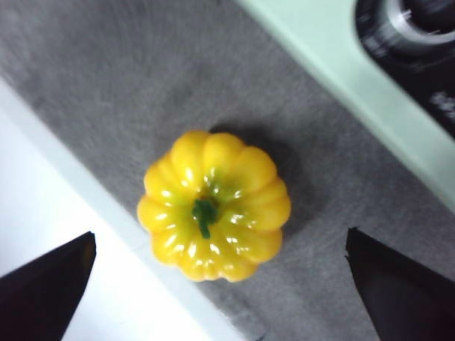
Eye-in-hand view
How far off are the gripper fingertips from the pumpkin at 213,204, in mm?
Around 46 mm
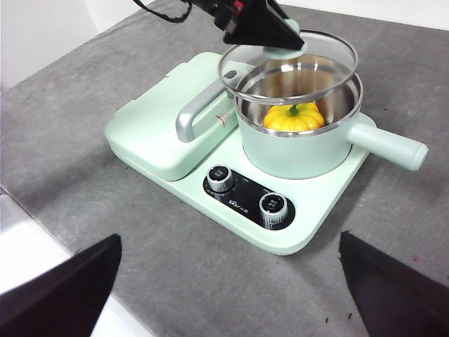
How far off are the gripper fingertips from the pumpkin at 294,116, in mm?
Around 317 mm
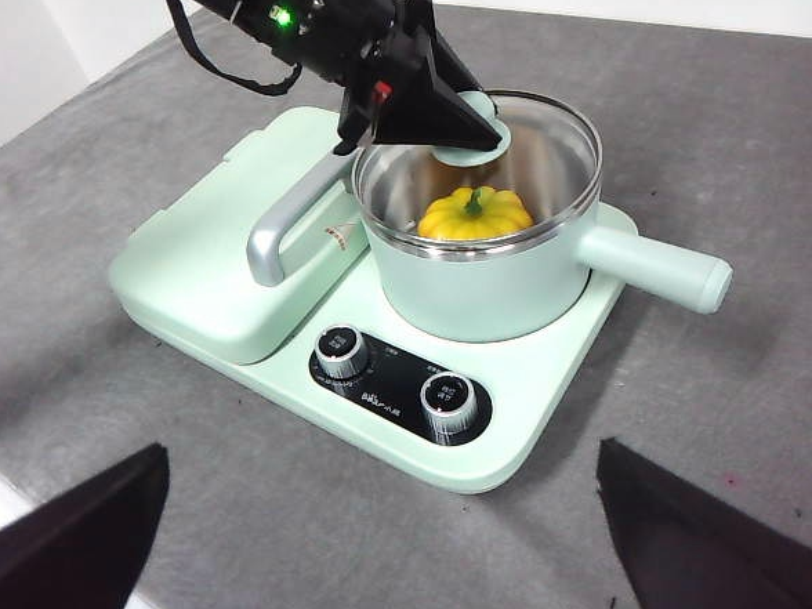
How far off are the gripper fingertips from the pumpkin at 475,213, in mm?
Around 322 mm
